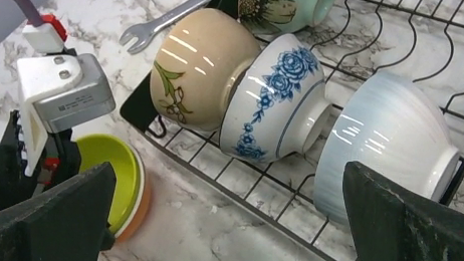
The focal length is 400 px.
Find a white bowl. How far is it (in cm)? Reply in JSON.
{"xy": [391, 129], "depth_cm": 24.2}
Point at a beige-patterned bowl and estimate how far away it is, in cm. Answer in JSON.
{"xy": [205, 52], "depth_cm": 32.5}
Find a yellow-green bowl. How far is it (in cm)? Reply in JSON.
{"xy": [98, 148], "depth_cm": 38.7}
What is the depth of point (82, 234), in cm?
12.2
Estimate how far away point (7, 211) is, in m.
0.10
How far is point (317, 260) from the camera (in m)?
0.34
